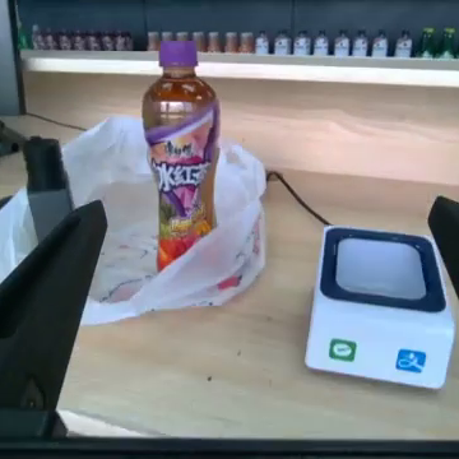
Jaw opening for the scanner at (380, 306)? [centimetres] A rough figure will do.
9 cm
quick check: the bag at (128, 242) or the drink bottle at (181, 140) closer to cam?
The drink bottle
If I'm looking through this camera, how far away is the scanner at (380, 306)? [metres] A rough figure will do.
0.29 m
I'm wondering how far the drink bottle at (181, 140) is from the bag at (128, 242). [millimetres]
192 mm
